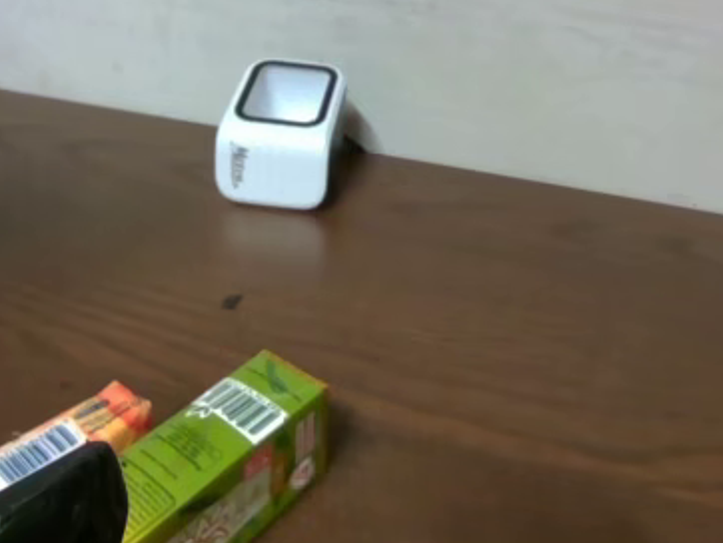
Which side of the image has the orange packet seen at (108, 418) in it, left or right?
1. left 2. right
1
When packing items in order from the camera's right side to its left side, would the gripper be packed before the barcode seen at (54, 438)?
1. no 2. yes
2
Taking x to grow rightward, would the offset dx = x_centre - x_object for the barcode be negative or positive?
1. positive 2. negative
1
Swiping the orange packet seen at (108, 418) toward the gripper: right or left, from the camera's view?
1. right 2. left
1
